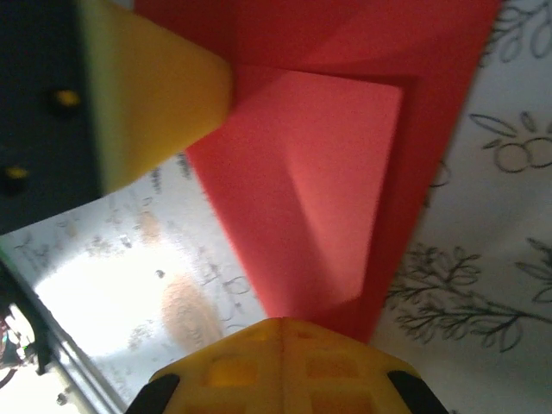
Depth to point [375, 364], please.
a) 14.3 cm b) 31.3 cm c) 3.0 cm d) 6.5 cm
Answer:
d) 6.5 cm
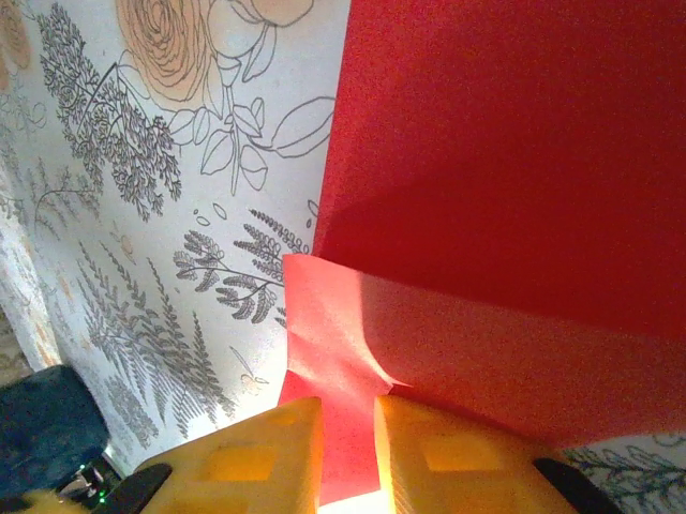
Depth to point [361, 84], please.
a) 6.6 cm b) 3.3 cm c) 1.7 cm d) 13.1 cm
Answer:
a) 6.6 cm
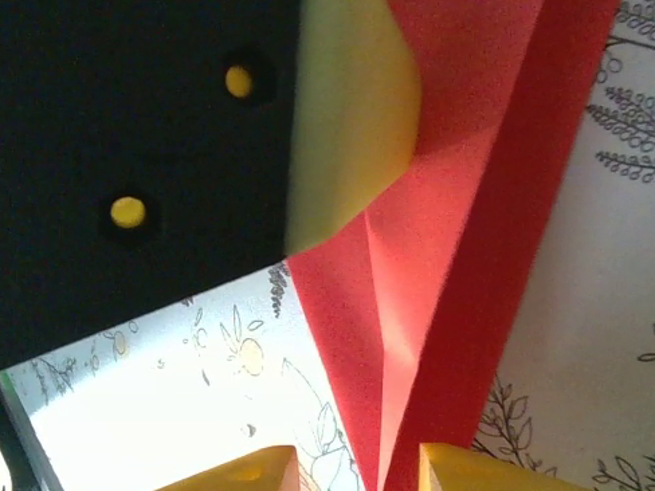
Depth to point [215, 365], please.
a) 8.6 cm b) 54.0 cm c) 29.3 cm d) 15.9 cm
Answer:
d) 15.9 cm
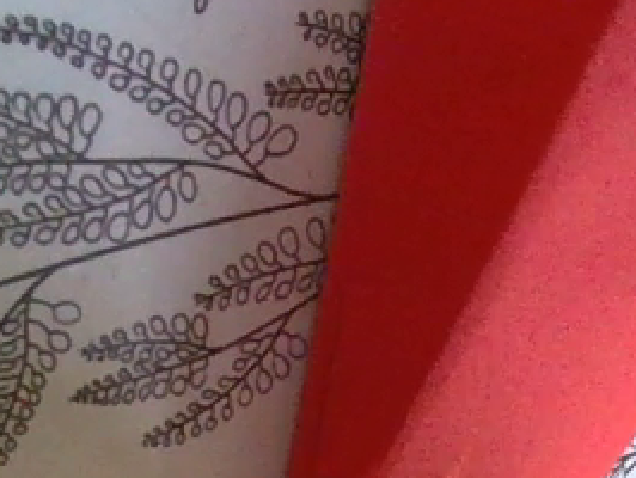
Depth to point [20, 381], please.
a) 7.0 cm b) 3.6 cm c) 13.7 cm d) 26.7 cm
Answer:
a) 7.0 cm
